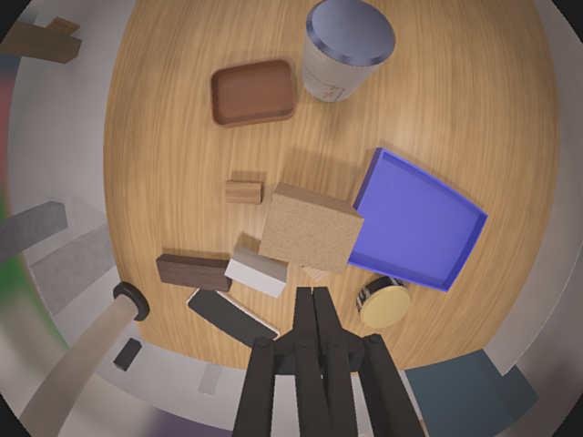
- shift to point the fingers at the can located at (343, 47): Right 0.9 in and up 5.9 in
- alignment offset from the gripper's centerline to the block located at (244, 191): Left 2.6 in and up 1.6 in
- TCP correction for the tray located at (252, 93): Left 2.3 in and up 6.2 in
- the box located at (310, 228) forward distance from tips along the approach axis: 3.4 in
- Own-frame vertical fingertip shift toward pixel (369, 331): Down
- the can located at (383, 301) lateral displacement relative to the gripper: Right 4.6 in
- finger-to-tray located at (413, 224) gap: 8.8 in
